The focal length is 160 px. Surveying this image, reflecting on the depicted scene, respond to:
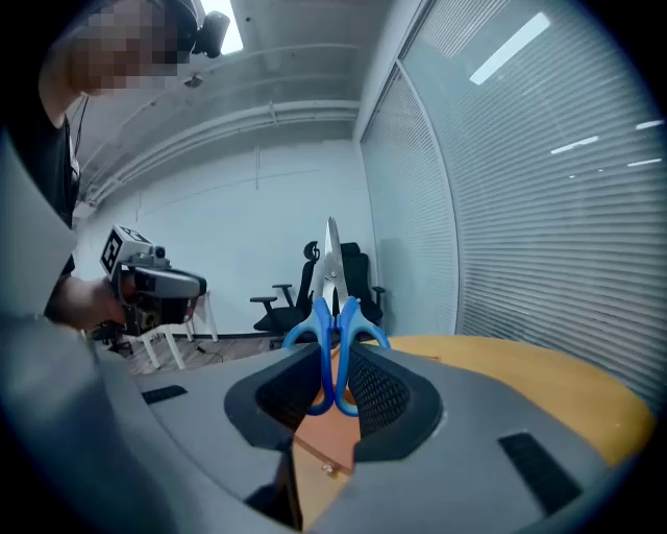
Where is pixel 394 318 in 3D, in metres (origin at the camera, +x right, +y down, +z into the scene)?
(0.598, 0.522, 1.462)

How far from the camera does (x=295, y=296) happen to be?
1.89 m

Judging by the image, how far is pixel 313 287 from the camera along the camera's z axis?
192.5 centimetres

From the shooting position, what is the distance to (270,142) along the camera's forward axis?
5.887 feet

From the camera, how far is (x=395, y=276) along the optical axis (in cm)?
137.0

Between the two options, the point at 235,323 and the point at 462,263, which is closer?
the point at 462,263

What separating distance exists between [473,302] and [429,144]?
86.0 cm

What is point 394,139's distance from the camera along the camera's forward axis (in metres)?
0.98

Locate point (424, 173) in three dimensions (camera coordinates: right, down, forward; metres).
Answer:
(0.536, -0.548, 0.780)

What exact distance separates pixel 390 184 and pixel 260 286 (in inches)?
71.40

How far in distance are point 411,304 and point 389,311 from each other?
1.545 feet

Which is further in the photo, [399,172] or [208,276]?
[208,276]

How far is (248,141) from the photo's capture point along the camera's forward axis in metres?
1.76

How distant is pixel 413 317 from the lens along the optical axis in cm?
112.4

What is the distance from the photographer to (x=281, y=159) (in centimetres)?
182.1

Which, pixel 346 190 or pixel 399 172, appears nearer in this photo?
pixel 399 172

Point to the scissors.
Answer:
(332, 314)

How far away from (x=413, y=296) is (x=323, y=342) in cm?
119.7
